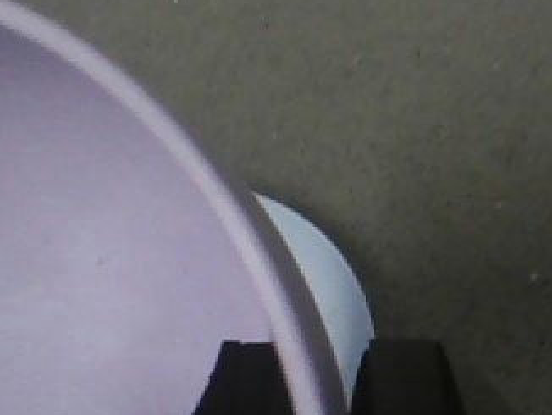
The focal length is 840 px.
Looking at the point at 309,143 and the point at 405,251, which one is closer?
the point at 405,251

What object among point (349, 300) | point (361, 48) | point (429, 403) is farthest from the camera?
point (361, 48)

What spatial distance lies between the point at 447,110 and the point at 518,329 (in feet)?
0.504

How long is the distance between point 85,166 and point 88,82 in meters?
0.022

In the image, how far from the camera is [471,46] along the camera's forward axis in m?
0.537

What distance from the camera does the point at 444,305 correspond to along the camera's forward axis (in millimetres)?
426

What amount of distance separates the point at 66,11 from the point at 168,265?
1.734 feet

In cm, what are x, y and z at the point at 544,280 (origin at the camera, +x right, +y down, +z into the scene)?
(13.8, 3.7, 42.4)

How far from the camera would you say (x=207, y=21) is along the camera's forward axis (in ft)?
1.974

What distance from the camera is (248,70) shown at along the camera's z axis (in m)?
0.562

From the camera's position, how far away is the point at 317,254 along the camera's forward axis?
16.98 inches

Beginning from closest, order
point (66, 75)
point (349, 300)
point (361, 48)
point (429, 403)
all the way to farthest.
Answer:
point (429, 403)
point (66, 75)
point (349, 300)
point (361, 48)

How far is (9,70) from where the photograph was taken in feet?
0.448

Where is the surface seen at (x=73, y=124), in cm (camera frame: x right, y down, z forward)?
(-3.3, -1.4, 14.4)

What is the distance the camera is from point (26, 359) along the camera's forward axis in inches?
6.72

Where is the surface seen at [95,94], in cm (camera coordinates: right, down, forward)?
(-2.8, -1.8, 13.5)

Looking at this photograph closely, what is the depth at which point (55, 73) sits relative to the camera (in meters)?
0.135

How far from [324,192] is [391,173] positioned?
4.1 cm

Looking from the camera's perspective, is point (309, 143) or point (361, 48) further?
point (361, 48)

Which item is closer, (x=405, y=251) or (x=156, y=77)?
(x=405, y=251)

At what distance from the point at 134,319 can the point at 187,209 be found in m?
0.029

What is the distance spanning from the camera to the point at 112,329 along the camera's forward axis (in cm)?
16.3

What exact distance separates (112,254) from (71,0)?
53.1 cm
